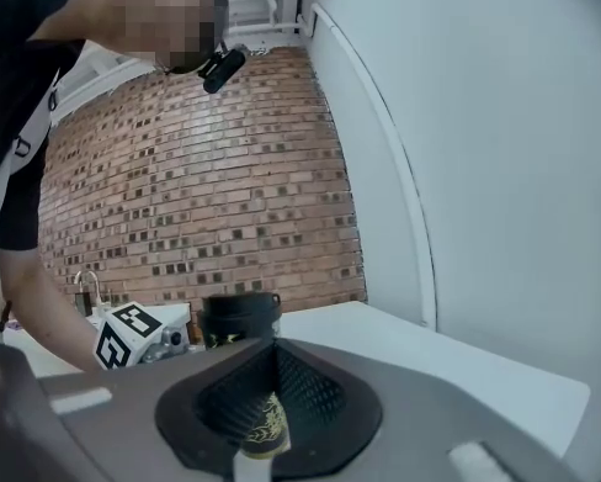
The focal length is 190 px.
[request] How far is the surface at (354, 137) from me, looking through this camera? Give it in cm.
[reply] about 77 cm
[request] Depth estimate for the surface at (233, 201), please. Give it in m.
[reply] about 0.81 m
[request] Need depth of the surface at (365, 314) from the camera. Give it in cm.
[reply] about 62 cm
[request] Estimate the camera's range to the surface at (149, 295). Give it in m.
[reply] about 0.70 m
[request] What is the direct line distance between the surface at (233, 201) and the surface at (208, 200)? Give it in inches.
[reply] about 5 in
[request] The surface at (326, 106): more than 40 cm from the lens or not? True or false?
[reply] true
